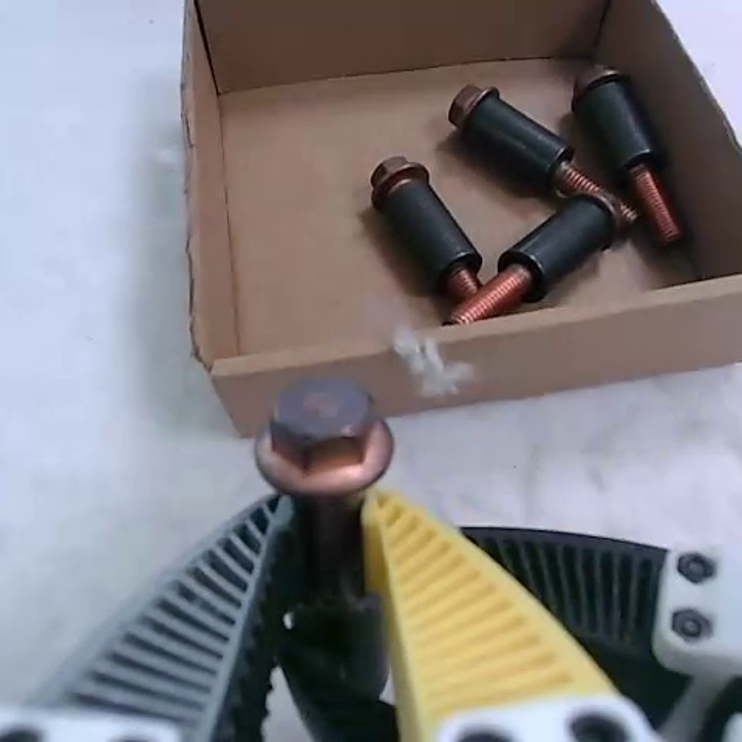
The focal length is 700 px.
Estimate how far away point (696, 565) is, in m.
0.125
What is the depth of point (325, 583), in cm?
12.3
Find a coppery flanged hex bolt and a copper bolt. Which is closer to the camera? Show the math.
Coppery flanged hex bolt: pixel (326, 444), depth ≈ 10.7 cm
Copper bolt: pixel (646, 184), depth ≈ 25.6 cm
Comparison: 10.7 < 25.6
Closer: coppery flanged hex bolt
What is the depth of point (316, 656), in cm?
13.4
